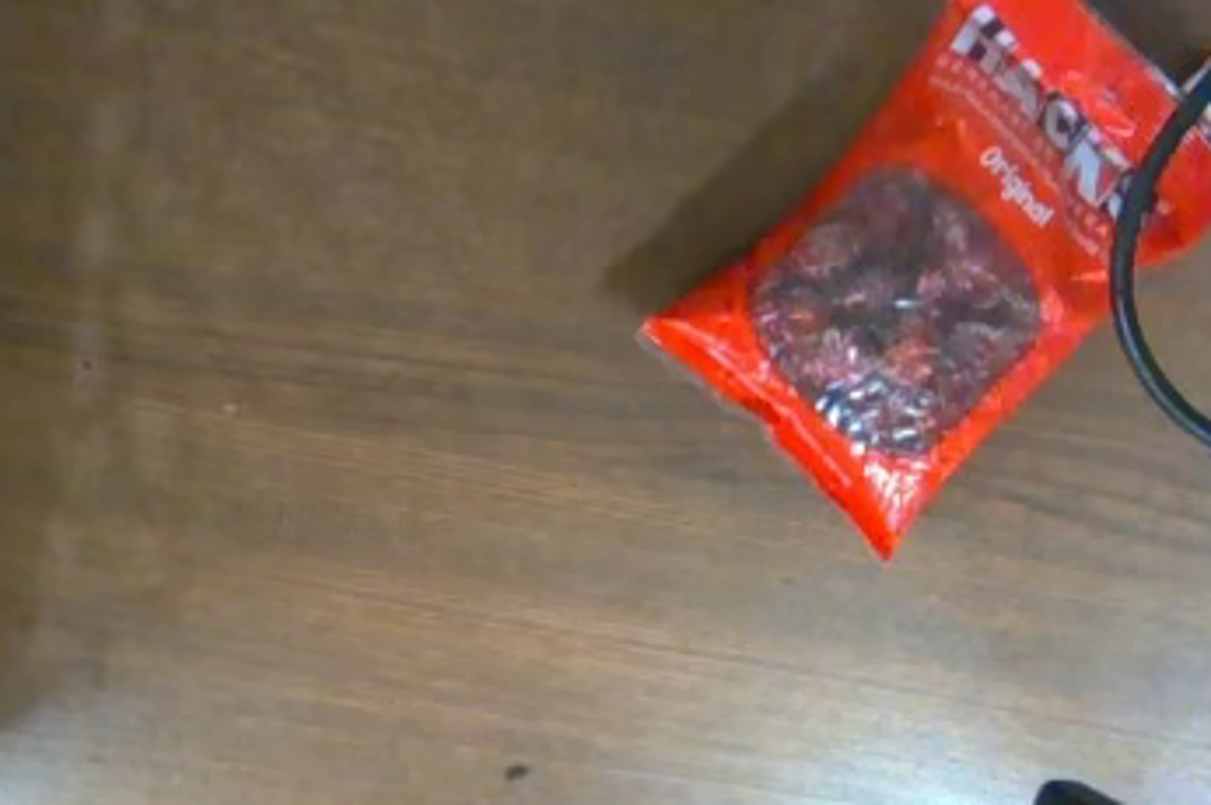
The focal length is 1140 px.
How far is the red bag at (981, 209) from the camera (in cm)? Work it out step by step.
Real size ≈ 15.9 cm
Edge pixels: (775, 433), (1129, 50)
Apparent size = √((1129 - 775)² + (433 - 50)²) = 522 px
Distance from the camera = focal length · real size / apparent size = 1140 · 15.9 / 522 = 34.7 cm
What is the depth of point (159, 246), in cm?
38.5
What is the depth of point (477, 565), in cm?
39.8
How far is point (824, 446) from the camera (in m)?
0.36
